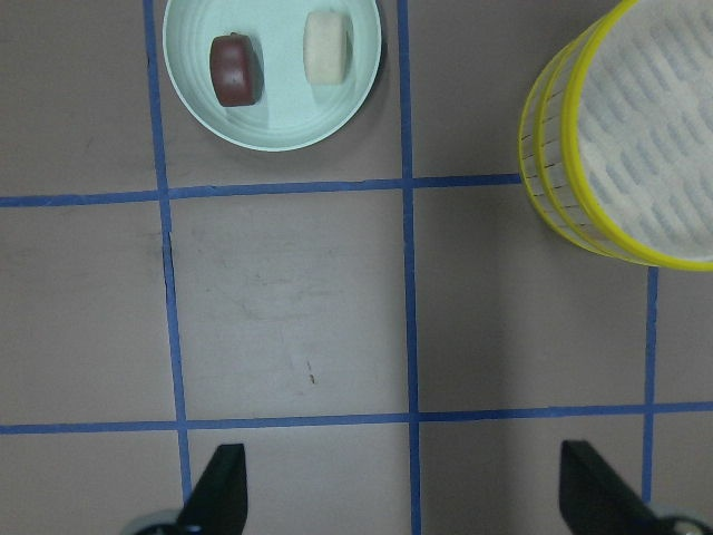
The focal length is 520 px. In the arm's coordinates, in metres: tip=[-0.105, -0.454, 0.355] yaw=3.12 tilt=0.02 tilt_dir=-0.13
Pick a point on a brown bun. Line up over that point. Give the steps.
Brown bun: at (234, 68)
Going straight down, the gripper lands at: (380, 289)
Gap right in the picture ≈ -0.128 m
Gap up in the picture ≈ 0.205 m
Picture right, in the arm's axes = (cos(yaw), sin(yaw)) = (cos(3.12), sin(3.12)) = (-1.000, 0.022)
Picture up, in the arm's axes = (-sin(yaw), cos(yaw)) = (-0.022, -1.000)
Move = gap right · picture right + gap up · picture up = -0.128 · (-1.000, 0.022) + 0.205 · (-0.022, -1.000) = (0.123, -0.208) m
New position = tip + move = (-0.105, -0.454) + (0.123, -0.208) = (0.018, -0.662) m
Distance to move = √(0.123² + (-0.208)²) = 0.242 m
Already lined up (within 0.02 m)? 0.242 ≥ 0.02, so no
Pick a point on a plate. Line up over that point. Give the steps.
Plate: at (272, 129)
Going straight down, the gripper lands at: (380, 289)
Gap right in the picture ≈ -0.102 m
Gap up in the picture ≈ 0.157 m
Picture right, in the arm's axes = (cos(yaw), sin(yaw)) = (cos(3.12), sin(3.12)) = (-1.000, 0.022)
Picture up, in the arm's axes = (-sin(yaw), cos(yaw)) = (-0.022, -1.000)
Move = gap right · picture right + gap up · picture up = -0.102 · (-1.000, 0.022) + 0.157 · (-0.022, -1.000) = (0.099, -0.159) m
New position = tip + move = (-0.105, -0.454) + (0.099, -0.159) = (-0.006, -0.613) m
Distance to move = √(0.099² + (-0.159)²) = 0.187 m
Already lined up (within 0.02 m)? 0.187 ≥ 0.02, so no
